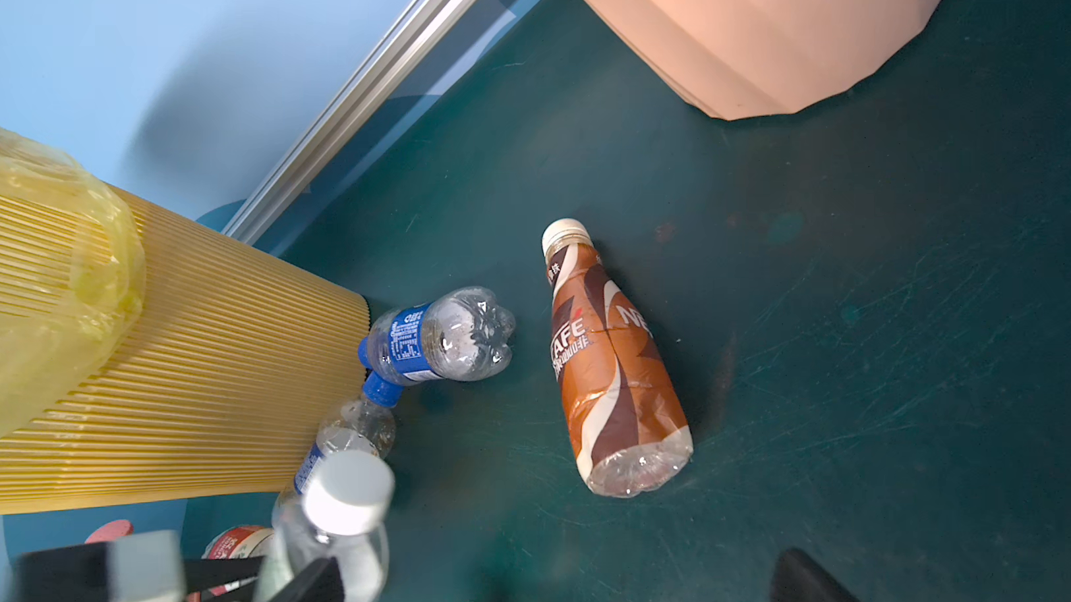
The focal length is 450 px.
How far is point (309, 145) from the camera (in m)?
0.487
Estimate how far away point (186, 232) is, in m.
0.357
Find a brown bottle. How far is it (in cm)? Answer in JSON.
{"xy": [627, 424], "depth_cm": 19.5}
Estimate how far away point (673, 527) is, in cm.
23.1
